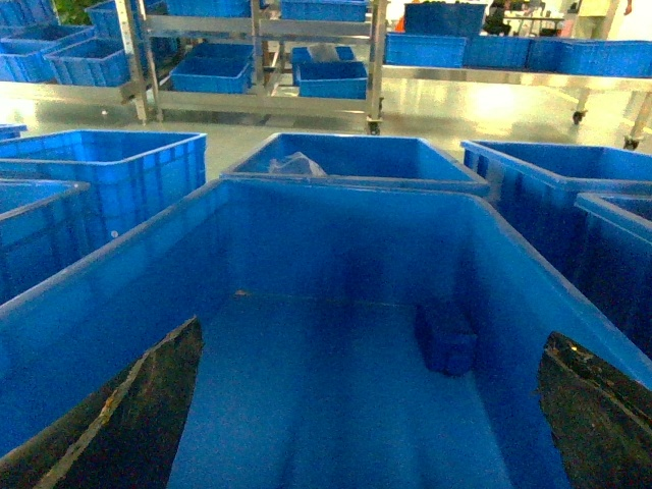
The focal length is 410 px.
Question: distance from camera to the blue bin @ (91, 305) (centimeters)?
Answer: 26.0 centimetres

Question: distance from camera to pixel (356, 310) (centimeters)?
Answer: 51.6 centimetres

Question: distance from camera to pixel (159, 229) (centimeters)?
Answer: 35.0 centimetres

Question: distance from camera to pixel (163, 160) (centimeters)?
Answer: 73.5 centimetres

